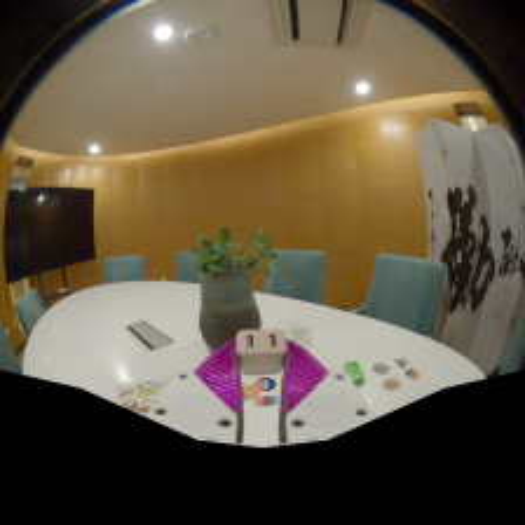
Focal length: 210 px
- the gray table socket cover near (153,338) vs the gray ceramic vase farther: the gray table socket cover
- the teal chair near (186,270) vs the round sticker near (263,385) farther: the teal chair
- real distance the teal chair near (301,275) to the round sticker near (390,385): 113.8 cm
